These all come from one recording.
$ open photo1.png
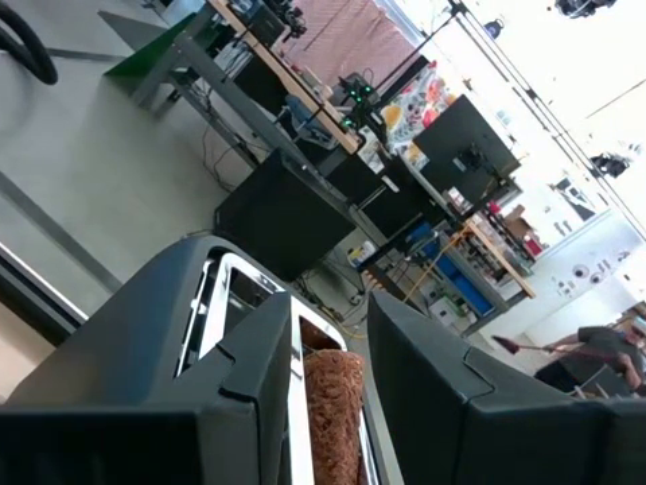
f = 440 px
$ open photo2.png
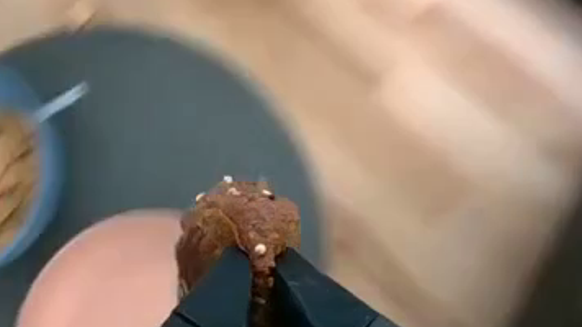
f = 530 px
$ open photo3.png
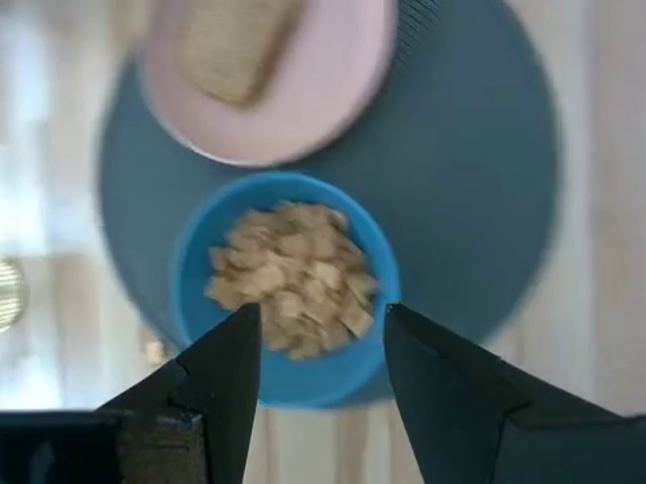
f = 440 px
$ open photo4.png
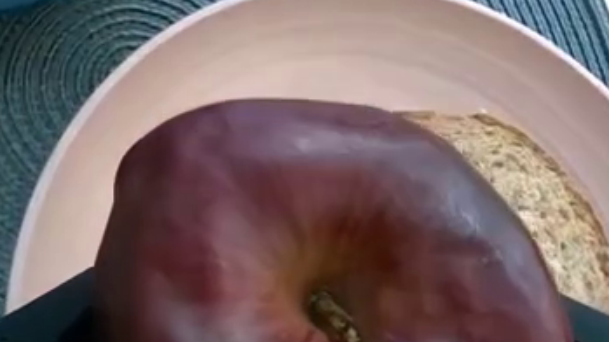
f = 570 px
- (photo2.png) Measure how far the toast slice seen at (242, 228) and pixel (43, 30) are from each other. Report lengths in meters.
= 0.40
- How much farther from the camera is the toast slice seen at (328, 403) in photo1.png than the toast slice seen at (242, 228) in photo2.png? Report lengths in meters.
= 0.09
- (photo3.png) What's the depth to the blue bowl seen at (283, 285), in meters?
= 0.31
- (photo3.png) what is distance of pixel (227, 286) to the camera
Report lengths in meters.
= 0.32
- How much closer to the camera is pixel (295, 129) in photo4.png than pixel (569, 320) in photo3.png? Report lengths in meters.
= 0.23
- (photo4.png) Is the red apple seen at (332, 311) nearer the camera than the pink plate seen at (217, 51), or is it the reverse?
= red apple
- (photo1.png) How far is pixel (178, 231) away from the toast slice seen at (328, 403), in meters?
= 2.06
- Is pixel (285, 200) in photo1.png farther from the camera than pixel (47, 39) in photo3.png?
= yes
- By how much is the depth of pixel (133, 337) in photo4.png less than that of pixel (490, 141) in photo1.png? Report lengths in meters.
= 2.70
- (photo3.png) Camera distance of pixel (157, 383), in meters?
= 0.06
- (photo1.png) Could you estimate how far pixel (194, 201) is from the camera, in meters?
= 2.46
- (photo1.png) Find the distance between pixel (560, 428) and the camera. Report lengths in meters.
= 0.04
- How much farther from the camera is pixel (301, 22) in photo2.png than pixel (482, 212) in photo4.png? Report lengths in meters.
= 0.34
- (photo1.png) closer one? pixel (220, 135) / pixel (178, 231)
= pixel (178, 231)
